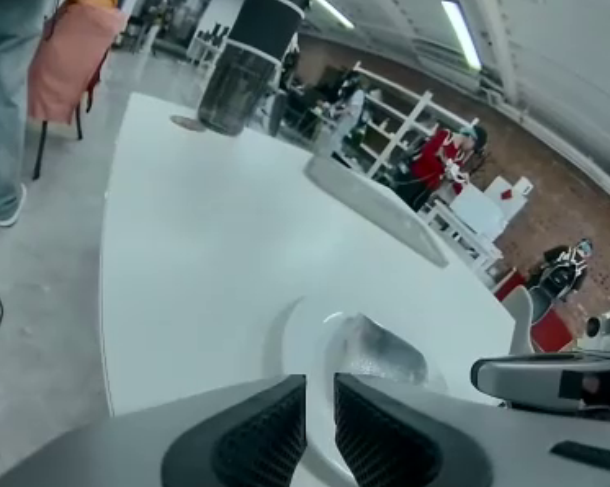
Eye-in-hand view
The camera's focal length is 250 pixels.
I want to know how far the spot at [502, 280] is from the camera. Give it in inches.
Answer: About 107.7 inches.
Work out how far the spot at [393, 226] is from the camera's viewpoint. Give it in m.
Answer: About 0.472 meters.
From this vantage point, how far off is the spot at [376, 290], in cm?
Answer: About 27.0 centimeters.
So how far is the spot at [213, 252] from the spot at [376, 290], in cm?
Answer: About 18.0 centimeters.
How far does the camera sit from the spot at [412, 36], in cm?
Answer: About 329.1 centimeters.
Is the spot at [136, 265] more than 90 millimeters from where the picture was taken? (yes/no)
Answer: Yes.
